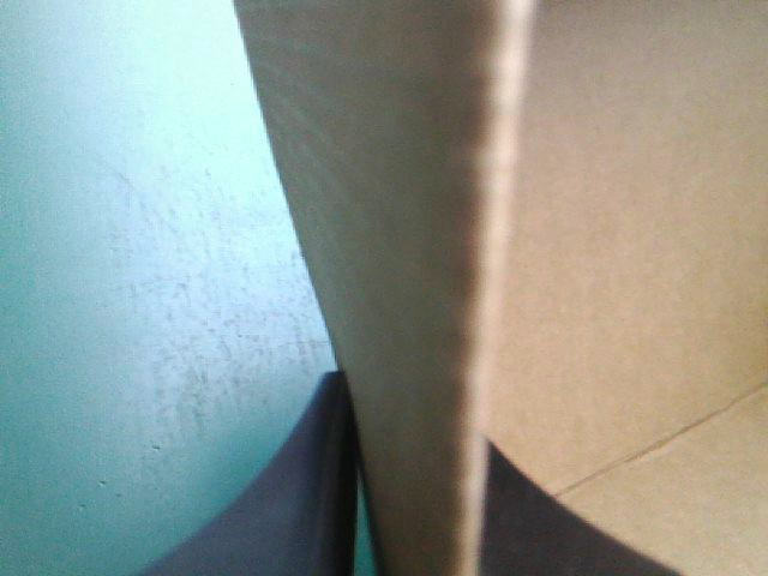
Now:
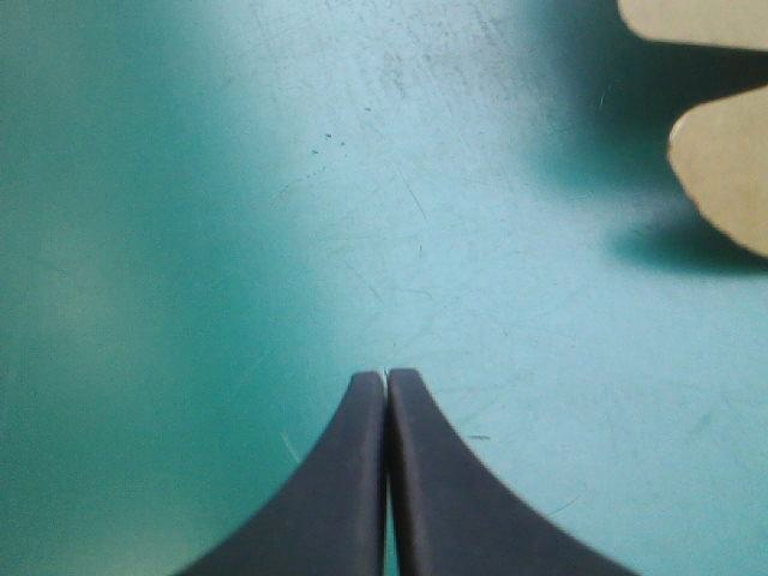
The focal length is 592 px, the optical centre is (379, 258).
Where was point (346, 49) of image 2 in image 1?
[142, 364]
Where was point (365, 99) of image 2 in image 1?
[155, 435]
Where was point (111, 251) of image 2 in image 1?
out of view
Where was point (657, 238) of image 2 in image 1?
out of view
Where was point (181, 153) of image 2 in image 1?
out of view
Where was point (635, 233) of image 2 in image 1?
out of view
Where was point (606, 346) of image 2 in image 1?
out of view
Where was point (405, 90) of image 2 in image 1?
[201, 426]
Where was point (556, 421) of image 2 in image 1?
out of view
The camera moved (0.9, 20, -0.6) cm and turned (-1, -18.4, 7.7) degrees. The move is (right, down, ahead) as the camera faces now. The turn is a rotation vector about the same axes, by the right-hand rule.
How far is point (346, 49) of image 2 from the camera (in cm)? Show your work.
Same point in image 1: (142, 364)
Lens distortion: small
With the camera's turn undone = (142, 364) rotated by (1, 18.4, -7.7) degrees = (358, 363)
Parallax in y = 363 - 49 = 314 px
Pixels from centre = 363 - 258 = 105 px
Depth = (focal length * move down - pixels from centre * move ahead) / parallax = (592 * 20 - 105 * (-0.6)) / 314 = (11840 - (-63)) / 314 = 11903 / 314 = 37.9 cm
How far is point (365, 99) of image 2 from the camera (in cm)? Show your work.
Same point in image 1: (155, 435)
Lens distortion: small
With the camera's turn undone = (155, 435) rotated by (1, 18.4, -7.7) degrees = (378, 428)
Parallax in y = 428 - 99 = 329 px
Pixels from centre = 428 - 258 = 170 px
Depth = (focal length * move down - pixels from centre * move ahead) / parallax = (592 * 20 - 170 * (-0.6)) / 329 = (11840 - (-102)) / 329 = 11942 / 329 = 36.3 cm
